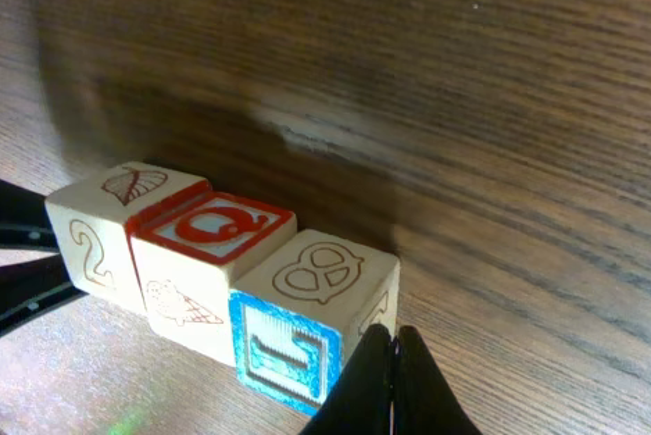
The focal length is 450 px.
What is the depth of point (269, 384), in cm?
10.4
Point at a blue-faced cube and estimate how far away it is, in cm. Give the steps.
Location: (318, 291)
Edges: (241, 380), (373, 249)
Apparent span = sqrt((373 - 241)**2 + (380 - 249)**2) = 186 px
True span ~ 4.4 cm
Depth = focal length * true span / apparent span = 450 * 4.4 / 186 = 10.6 cm
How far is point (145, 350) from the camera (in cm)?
18.8
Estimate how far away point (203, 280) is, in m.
0.102
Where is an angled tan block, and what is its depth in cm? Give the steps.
Location: (99, 207)
Edges: (78, 286), (144, 164)
Apparent span = sqrt((144 - 78)**2 + (286 - 164)**2) = 139 px
True span ~ 3.8 cm
Depth = focal length * true span / apparent span = 450 * 3.8 / 139 = 12.3 cm
